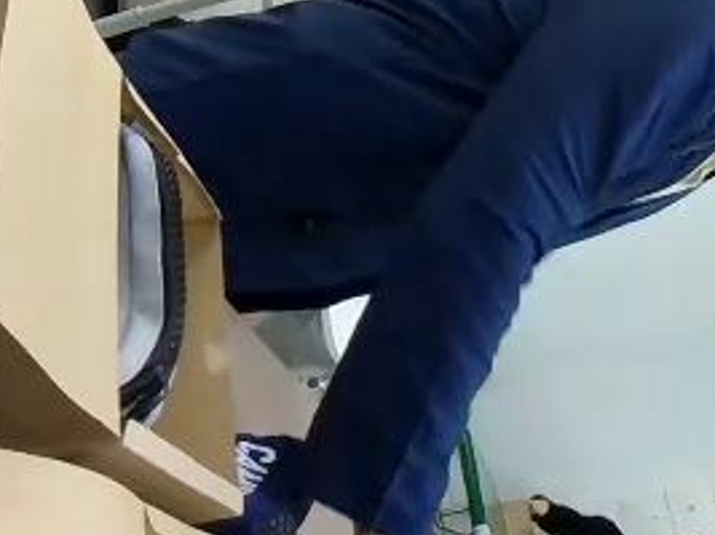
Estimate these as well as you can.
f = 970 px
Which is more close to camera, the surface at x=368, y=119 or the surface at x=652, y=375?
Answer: the surface at x=368, y=119
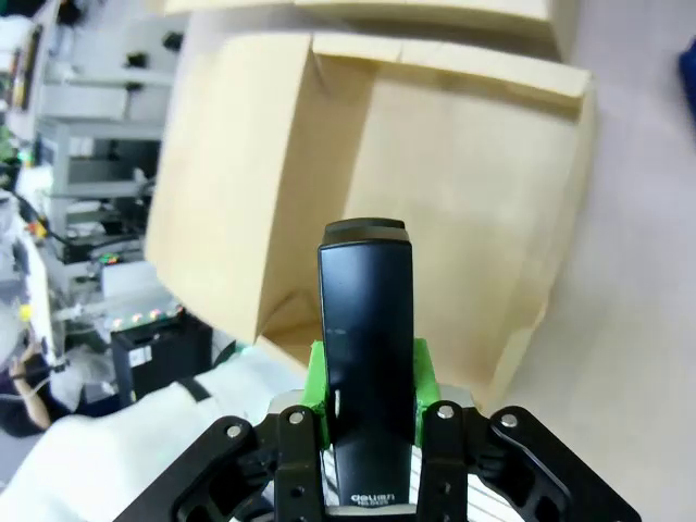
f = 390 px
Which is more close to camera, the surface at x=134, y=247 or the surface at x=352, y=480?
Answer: the surface at x=352, y=480
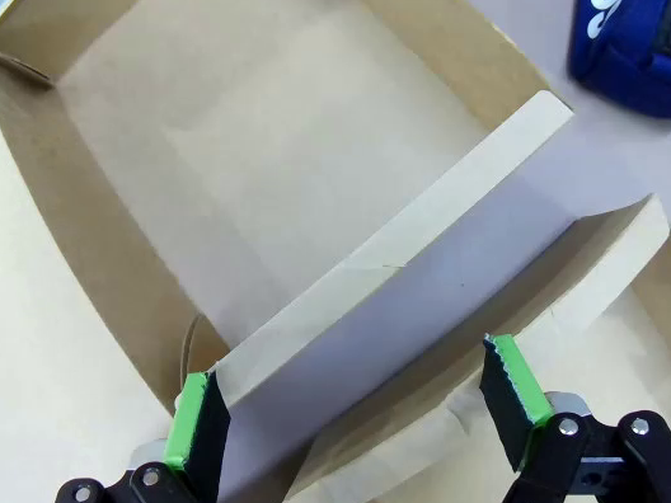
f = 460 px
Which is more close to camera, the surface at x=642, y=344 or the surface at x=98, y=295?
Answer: the surface at x=98, y=295
